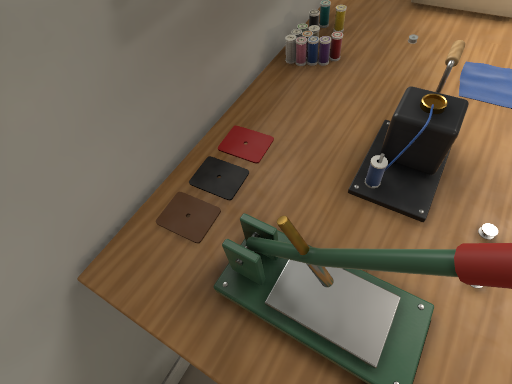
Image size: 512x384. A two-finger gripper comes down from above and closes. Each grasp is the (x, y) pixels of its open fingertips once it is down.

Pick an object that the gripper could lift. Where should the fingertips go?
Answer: [[471, 232], [501, 232]]

